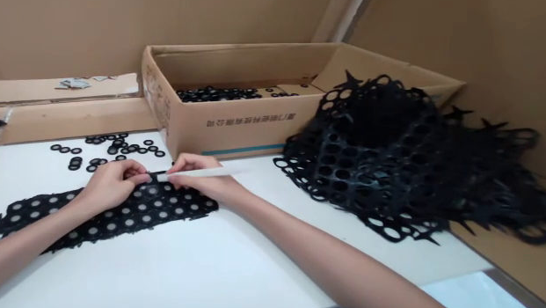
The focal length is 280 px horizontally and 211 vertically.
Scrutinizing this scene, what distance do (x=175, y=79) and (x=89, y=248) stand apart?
471 mm

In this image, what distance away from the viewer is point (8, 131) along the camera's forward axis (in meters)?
0.39

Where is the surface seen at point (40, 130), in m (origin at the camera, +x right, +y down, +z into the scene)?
(-0.429, -0.052, 0.414)

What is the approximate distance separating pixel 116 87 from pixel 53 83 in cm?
17.2

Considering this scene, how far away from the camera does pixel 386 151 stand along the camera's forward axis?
0.47 m

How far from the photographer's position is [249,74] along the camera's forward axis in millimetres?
672

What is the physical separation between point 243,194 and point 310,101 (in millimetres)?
201

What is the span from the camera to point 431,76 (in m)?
0.61

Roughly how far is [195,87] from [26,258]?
1.768 ft

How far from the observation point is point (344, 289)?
33.1cm

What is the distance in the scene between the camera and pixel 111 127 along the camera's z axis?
0.48 meters

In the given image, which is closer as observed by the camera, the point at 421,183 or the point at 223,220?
the point at 223,220

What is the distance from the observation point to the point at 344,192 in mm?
459

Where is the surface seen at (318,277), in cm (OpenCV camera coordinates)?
(3.9, 16.9, 34.6)

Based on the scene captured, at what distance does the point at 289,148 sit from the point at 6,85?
0.70 metres

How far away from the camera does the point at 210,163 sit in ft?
1.26

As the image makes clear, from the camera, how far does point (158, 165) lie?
43.7 centimetres

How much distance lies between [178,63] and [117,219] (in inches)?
17.07

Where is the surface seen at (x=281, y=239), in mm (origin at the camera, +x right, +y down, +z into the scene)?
(5, 130, 362)
